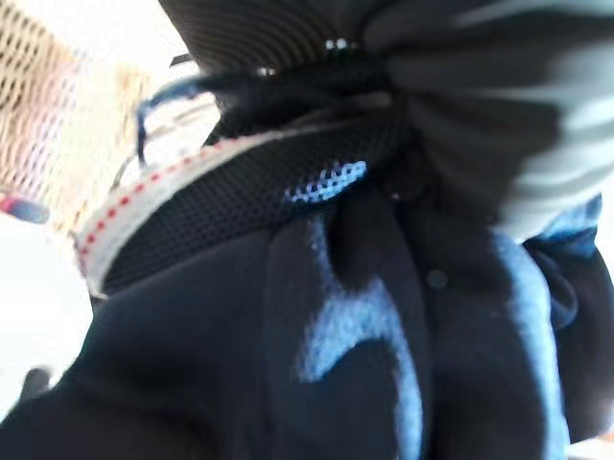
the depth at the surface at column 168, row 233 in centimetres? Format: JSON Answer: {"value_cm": 6.2}
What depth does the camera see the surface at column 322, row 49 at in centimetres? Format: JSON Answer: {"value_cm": 6.3}
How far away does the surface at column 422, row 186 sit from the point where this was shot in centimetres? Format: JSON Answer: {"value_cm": 6.4}
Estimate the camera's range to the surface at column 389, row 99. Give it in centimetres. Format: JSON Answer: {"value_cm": 6.4}
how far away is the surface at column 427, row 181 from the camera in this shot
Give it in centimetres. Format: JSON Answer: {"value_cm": 6.3}
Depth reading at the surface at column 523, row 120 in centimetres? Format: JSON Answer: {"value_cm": 4.8}
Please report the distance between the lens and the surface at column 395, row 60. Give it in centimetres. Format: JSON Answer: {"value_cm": 5.3}
